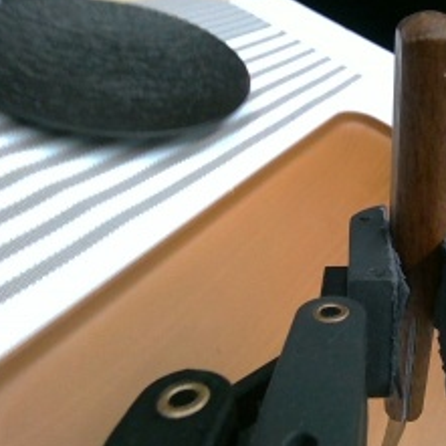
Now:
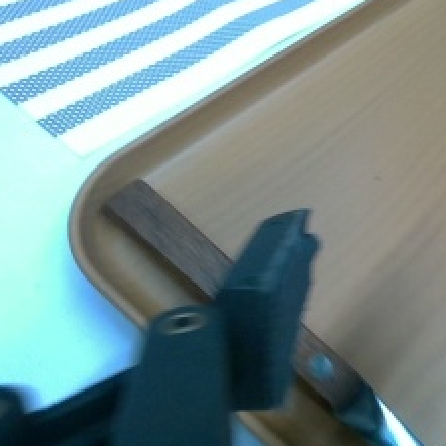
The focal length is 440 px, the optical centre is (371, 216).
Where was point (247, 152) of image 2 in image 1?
[108, 344]
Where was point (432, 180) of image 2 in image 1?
[263, 348]
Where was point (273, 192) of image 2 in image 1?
[130, 377]
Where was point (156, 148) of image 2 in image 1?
[26, 353]
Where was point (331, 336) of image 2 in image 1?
out of view
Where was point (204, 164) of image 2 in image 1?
[70, 360]
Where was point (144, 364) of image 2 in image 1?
on the gripper
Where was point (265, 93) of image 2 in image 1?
[127, 289]
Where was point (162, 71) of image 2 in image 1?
[34, 275]
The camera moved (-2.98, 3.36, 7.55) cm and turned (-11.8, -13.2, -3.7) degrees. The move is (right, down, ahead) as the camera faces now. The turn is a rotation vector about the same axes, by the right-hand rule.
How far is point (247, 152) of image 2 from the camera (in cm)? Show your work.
Same point in image 1: (108, 344)
Lens distortion: small
Without the rotation = (108, 344) rotated by (11.8, 13.2, 3.7) degrees = (233, 230)
Parallax in y = 230 - 152 = 78 px
Pixels from centre = 230 - 216 = 14 px
Depth = (focal length × move down - pixels from centre × move ahead) / parallax = (440 × 3.36 - 14 × 7.55) / 78 = (1478.4 - 105.7) / 78 = 1372.7 / 78 = 17.6 cm
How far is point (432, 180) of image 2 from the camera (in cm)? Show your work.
Same point in image 1: (263, 348)
Lens distortion: small
Without the rotation = (263, 348) rotated by (11.8, 13.2, 3.7) degrees = (364, 247)
Parallax in x = 364 - 432 = -68 px
Pixels from centre = 364 - 371 = -7 px
Depth = (focal length × move right - pixels from centre × move ahead) / parallax = (440 × (-2.98) - (-7) × 7.55) / (-68) = (-1311.2 - (-52.85)) / (-68) = -1258.35 / (-68) = 18.5 cm
